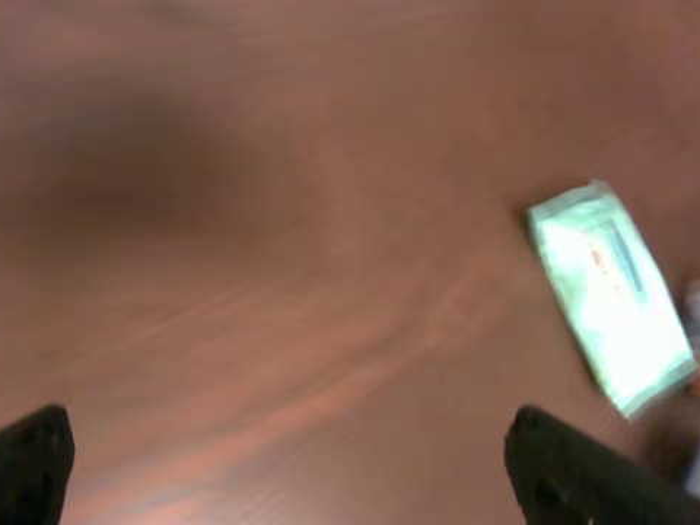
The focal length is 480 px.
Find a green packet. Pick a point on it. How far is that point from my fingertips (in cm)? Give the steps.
Where the fingertips would meet: pixel (283, 431), depth: about 9.5 cm
Green packet: pixel (607, 279), depth: about 29.4 cm
Forward = object depth - fingertip depth = 29.4 - 9.5 = 19.9 cm
Right of the fingertips: about 20.1 cm
Down from the fingertips: about -2.4 cm
Distance = sqrt(forward^2 + right^2 + down^2) = sqrt(19.9^2 + 20.1^2 + (-2.4)^2) = 28.4 cm
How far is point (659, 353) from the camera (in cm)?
29.9
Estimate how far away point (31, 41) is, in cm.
25.9
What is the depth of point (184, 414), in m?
0.24
